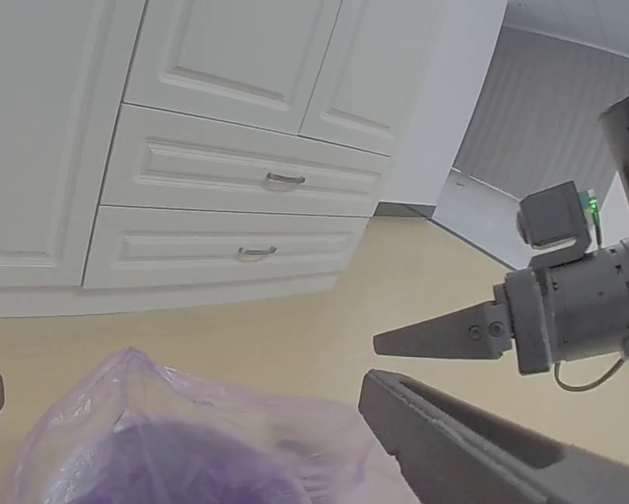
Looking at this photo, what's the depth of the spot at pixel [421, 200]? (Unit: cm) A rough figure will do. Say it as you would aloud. Two hundred sixty-four centimetres
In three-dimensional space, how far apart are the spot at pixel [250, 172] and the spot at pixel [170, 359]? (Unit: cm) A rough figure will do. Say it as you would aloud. Forty-one centimetres
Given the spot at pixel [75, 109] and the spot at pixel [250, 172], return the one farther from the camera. The spot at pixel [250, 172]
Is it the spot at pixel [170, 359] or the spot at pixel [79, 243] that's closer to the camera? The spot at pixel [79, 243]
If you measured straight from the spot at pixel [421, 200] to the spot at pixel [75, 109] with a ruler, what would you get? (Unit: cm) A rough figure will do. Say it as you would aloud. Two hundred forty centimetres
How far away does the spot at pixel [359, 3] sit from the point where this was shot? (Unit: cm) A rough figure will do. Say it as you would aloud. Seventy-six centimetres
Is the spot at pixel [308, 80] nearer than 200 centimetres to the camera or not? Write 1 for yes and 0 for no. 1
